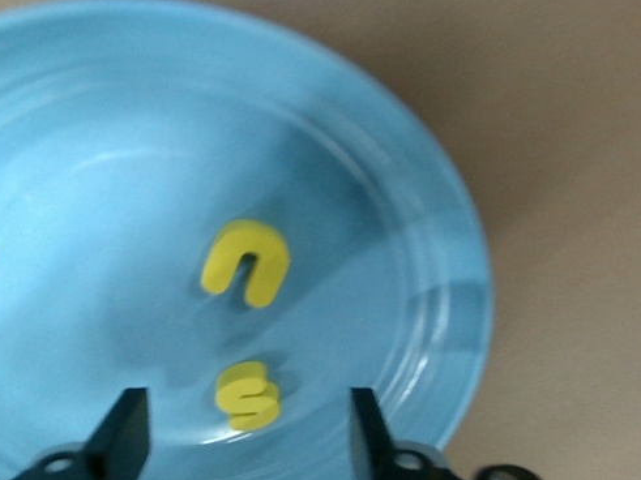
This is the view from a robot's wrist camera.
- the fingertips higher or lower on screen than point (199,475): higher
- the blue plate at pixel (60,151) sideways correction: 2 in to the left
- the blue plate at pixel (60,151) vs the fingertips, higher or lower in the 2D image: higher
